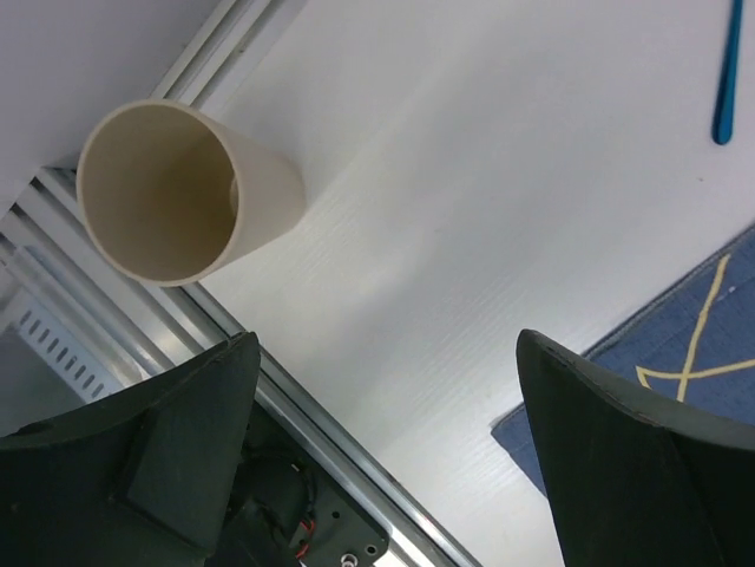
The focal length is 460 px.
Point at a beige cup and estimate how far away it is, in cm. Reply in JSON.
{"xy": [182, 195], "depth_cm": 28.7}
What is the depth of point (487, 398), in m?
0.336
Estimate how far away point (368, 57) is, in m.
0.312
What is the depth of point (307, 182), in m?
0.333
